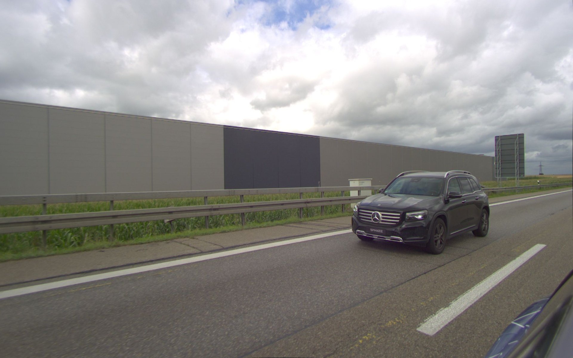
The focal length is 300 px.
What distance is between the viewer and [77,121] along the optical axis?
4723cm

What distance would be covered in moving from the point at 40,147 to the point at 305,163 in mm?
54352

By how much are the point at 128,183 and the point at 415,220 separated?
179 ft

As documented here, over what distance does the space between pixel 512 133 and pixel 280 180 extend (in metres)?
45.9

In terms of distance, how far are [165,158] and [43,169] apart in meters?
18.0

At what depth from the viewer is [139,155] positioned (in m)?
52.9

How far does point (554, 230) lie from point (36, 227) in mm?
12941

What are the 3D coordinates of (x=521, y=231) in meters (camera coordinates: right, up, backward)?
(6.66, -1.49, -8.26)

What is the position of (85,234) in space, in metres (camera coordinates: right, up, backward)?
(-8.15, -2.33, -12.23)

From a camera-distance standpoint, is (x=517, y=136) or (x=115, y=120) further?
(x=115, y=120)

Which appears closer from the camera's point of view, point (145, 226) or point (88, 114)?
point (145, 226)

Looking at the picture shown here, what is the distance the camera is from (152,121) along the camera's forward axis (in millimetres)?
54497

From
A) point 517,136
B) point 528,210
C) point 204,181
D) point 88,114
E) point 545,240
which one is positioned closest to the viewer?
point 545,240

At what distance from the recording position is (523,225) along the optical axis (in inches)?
365

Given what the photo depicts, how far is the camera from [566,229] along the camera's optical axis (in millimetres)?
8542

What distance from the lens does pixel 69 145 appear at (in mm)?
46462

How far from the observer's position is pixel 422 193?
26.9ft

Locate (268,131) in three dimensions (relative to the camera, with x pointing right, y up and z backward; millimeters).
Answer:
(-3371, 10203, -70838)

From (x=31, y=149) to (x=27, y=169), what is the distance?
9.31 ft

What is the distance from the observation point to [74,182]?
1842 inches

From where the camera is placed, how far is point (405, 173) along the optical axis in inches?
312

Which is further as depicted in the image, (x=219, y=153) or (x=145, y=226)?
(x=219, y=153)

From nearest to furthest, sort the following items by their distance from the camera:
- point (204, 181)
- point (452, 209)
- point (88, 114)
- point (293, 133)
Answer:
1. point (452, 209)
2. point (88, 114)
3. point (204, 181)
4. point (293, 133)
